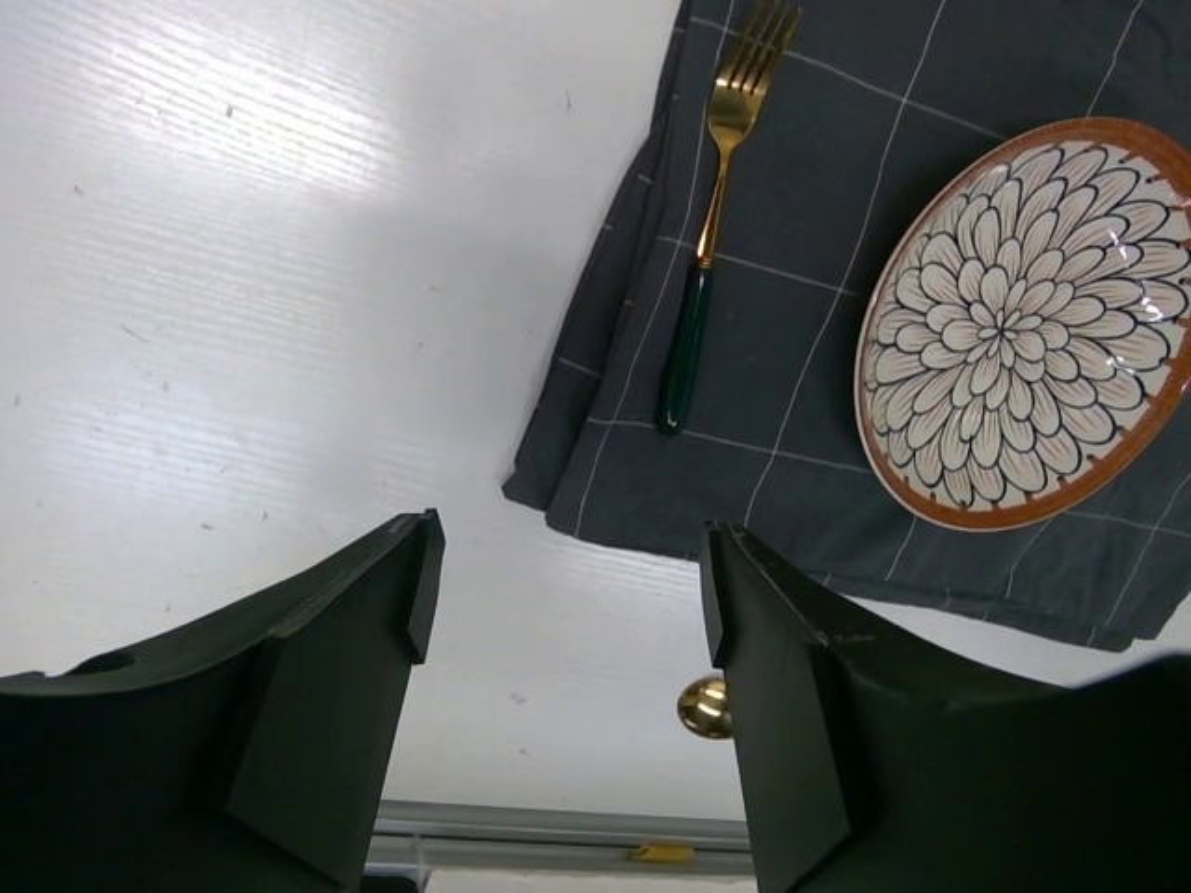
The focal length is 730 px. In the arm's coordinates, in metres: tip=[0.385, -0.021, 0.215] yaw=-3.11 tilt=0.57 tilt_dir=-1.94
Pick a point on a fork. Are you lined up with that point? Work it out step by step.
Fork: pixel (747, 75)
Spot straight below the gripper: (477, 338)
Error right in the image ~ 0.118 m
Error up in the image ~ 0.110 m
Image right, in the arm's axes = (cos(yaw), sin(yaw)) = (cos(-3.11), sin(-3.11)) = (-1.000, -0.032)
Image up, in the arm's axes = (-sin(yaw), cos(yaw)) = (0.032, -1.000)
Move = error right * image right + error up * image up = 0.118 * (-1.000, -0.032) + 0.110 * (0.032, -1.000) = (-0.114, -0.114) m
Target = tip + move = (0.385, -0.021) + (-0.114, -0.114) = (0.271, -0.135) m
Length of the move = sqrt((-0.114)**2 + (-0.114)**2) = 0.161 m
Lined up (within 0.02 m)? 0.161 >= 0.02, so no
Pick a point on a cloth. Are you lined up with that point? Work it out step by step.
Cloth: pixel (890, 93)
Spot straight below the gripper: (477, 338)
Error right in the image ~ 0.188 m
Error up in the image ~ 0.105 m
Image right, in the arm's axes = (cos(yaw), sin(yaw)) = (cos(-3.11), sin(-3.11)) = (-1.000, -0.032)
Image up, in the arm's axes = (-sin(yaw), cos(yaw)) = (0.032, -1.000)
Move = error right * image right + error up * image up = 0.188 * (-1.000, -0.032) + 0.105 * (0.032, -1.000) = (-0.185, -0.111) m
Target = tip + move = (0.385, -0.021) + (-0.185, -0.111) = (0.200, -0.132) m
Length of the move = sqrt((-0.185)**2 + (-0.111)**2) = 0.216 m
Lined up (within 0.02 m)? 0.216 >= 0.02, so no
